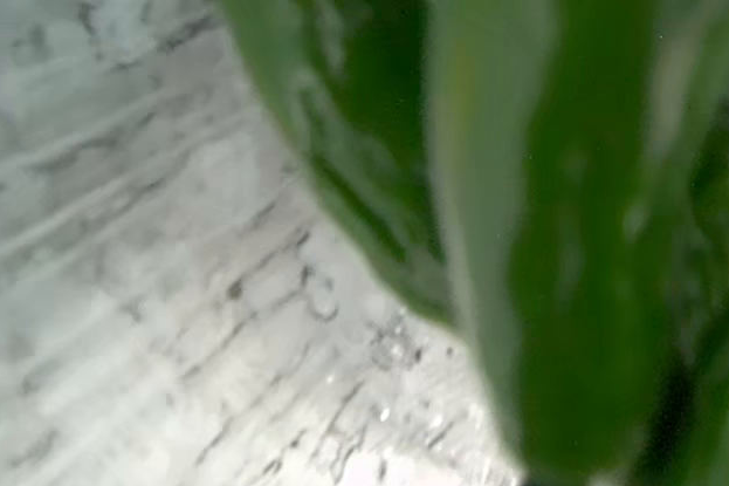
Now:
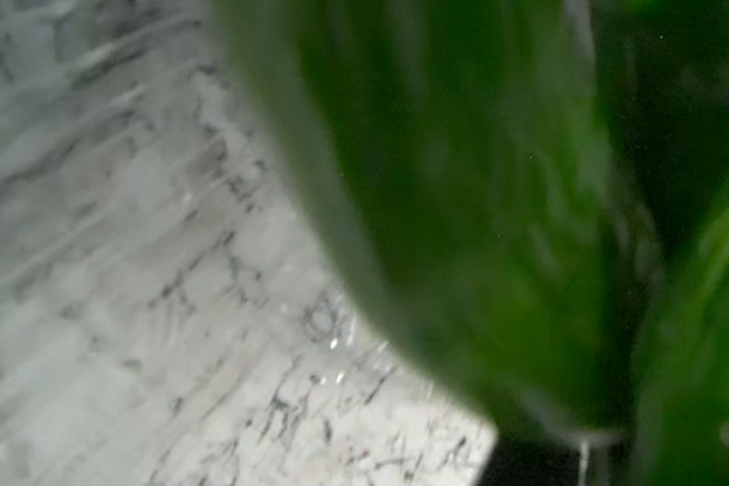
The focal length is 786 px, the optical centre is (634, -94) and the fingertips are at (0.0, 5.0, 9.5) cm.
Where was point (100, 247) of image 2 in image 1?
[162, 231]
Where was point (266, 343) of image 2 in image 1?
[327, 362]
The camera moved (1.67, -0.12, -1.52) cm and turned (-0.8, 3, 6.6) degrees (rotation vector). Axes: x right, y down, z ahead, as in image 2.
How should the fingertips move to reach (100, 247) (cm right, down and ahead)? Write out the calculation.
Match in image 1: (162, 231)
Lens distortion: small
Without the rotation = (162, 231) rotated by (0.8, -3, -6.6) degrees = (149, 284)
Parallax in x = 149 - 100 = 49 px
Pixels from centre = 149 - 634 = -485 px
Depth = (focal length * move right - pixels from centre * move ahead) / parallax = (786 * 1.67 - (-485) * (-1.52)) / 49 = (1312.62 - 737.2) / 49 = 575.42 / 49 = 11.7 cm
Right of the camera: about -8.0 cm
Down from the camera: about 4.8 cm
From the fingertips = (right, down, depth) - fingertips = (-8.0, 4.8, 11.7) - (0.0, 5.0, 9.5) = (-8.0, -0.2, 2.2) cm
Between the fingers? no
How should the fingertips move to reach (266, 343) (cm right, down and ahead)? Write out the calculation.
Match in image 1: (327, 362)
Lens distortion: small
Without the rotation = (327, 362) rotated by (0.8, -3, -6.6) degrees = (337, 391)
Parallax in x = 337 - 266 = 71 px
Pixels from centre = 337 - 634 = -297 px
Depth = (focal length * move right - pixels from centre * move ahead) / parallax = (786 * 1.67 - (-297) * (-1.52)) / 71 = (1312.62 - 451.44) / 71 = 861.18 / 71 = 12.1 cm
Right of the camera: about -5.7 cm
Down from the camera: about 6.3 cm
From the fingertips = (right, down, depth) - fingertips = (-5.7, 6.3, 12.1) - (0.0, 5.0, 9.5) = (-5.7, 1.3, 2.6) cm
Between the fingers? no
